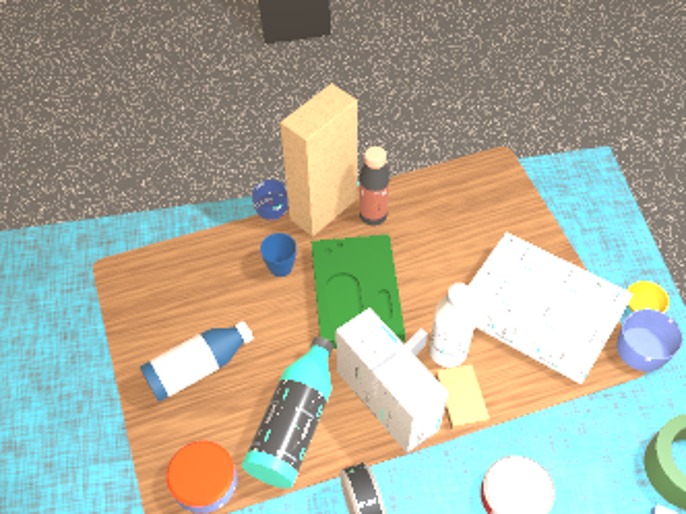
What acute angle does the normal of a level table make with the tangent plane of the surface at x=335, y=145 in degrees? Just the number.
0
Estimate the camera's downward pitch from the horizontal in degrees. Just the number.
55
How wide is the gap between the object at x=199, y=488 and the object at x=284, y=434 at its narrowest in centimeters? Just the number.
1
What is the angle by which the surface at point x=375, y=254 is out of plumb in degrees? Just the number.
90
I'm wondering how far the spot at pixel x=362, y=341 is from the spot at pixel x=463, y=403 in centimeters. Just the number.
17
